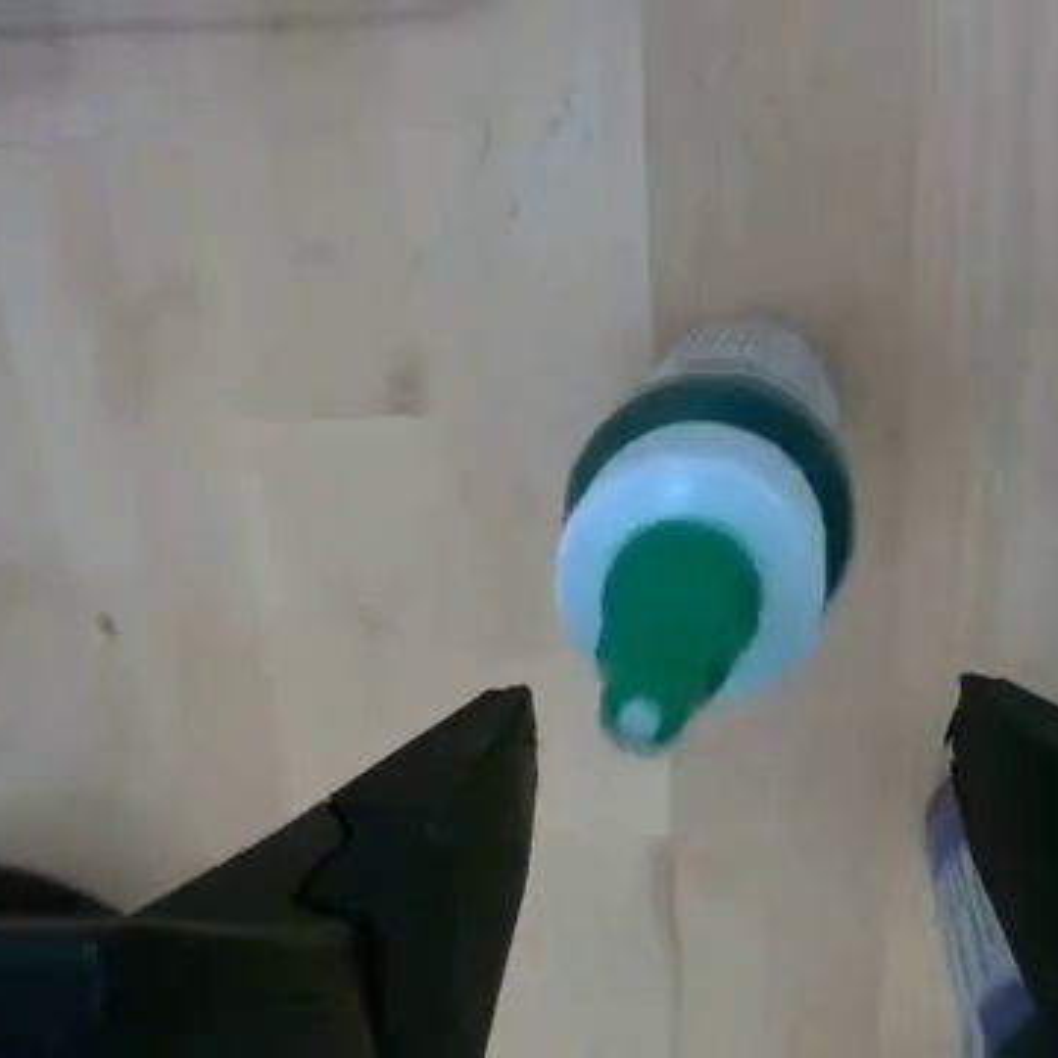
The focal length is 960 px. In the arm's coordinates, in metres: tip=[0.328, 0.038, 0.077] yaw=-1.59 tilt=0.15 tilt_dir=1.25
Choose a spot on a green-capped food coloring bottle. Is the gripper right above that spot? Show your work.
Green-capped food coloring bottle: at (700, 574)
Going straight down, the gripper lands at: (763, 500)
Gap right in the picture ≈ -0.003 m
Gap up in the picture ≈ 0.019 m, ignoring height (the point only appears below the landing spot because of the viewpoint)
Picture right, in the arm's axes = (cos(yaw), sin(yaw)) = (cos(-1.59), sin(-1.59)) = (-0.019, -1.000)
Picture up, in the arm's axes = (-sin(yaw), cos(yaw)) = (1.000, -0.019)
Move = gap right * picture right + gap up * picture up = -0.003 * (-0.019, -1.000) + 0.019 * (1.000, -0.019) = (0.019, 0.003) m
Goal = tip + move = (0.328, 0.038) + (0.019, 0.003) = (0.347, 0.041) m
Distance to move = sqrt(0.019^2 + 0.003^2) = 0.019 m
Lined up (within 0.02 m)? 0.019 < 0.02, so yes
